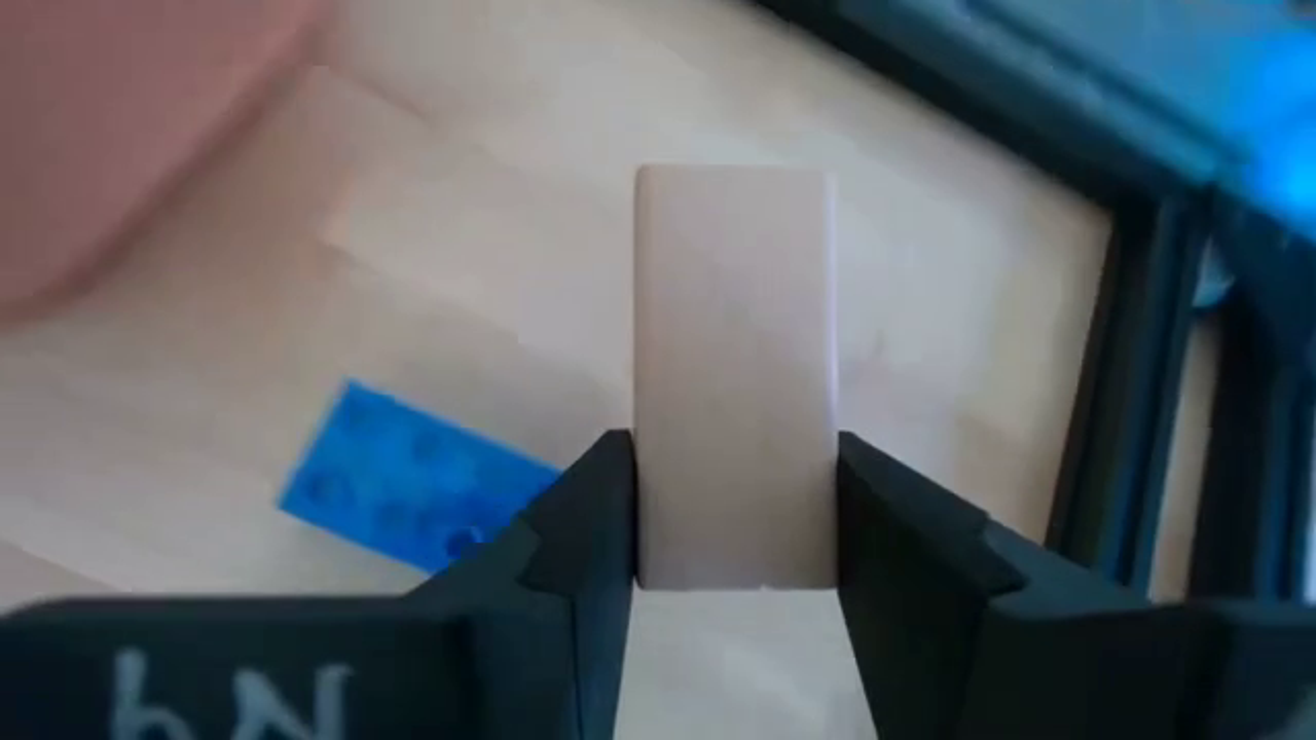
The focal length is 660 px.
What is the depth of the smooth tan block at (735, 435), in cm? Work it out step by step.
Real size ≈ 5.9 cm
Edges: (735, 167), (735, 586)
Size in the image = 586 − 167 = 419 px
Distance = focal length × real size / size in the image = 660 × 5.9 / 419 = 9.3 cm
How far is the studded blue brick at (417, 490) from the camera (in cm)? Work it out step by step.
Real size ≈ 3.1 cm
Edges: (390, 553), (447, 423)
Size in the image = √((447 − 390)² + (553 − 423)²) = 142 px
Distance = focal length × real size / size in the image = 660 × 3.1 / 142 = 14.4 cm
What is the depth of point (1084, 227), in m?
0.26
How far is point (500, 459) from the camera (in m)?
0.16
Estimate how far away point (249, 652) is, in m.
0.03
